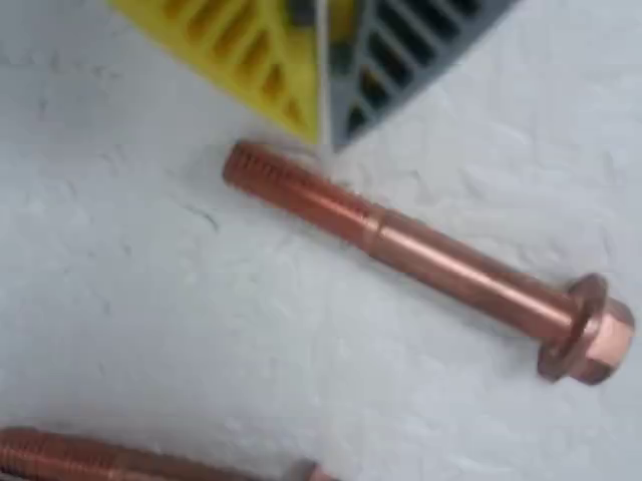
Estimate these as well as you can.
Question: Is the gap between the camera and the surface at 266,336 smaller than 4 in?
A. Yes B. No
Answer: B.

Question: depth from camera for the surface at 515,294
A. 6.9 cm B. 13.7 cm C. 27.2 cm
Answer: B.

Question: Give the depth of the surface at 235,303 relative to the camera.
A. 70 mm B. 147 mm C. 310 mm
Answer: B.

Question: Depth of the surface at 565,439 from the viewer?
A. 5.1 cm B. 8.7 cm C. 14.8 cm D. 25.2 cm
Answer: C.

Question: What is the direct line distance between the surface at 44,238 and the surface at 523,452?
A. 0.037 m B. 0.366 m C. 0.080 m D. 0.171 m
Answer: D.

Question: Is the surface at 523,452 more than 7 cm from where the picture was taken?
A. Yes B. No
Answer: A.

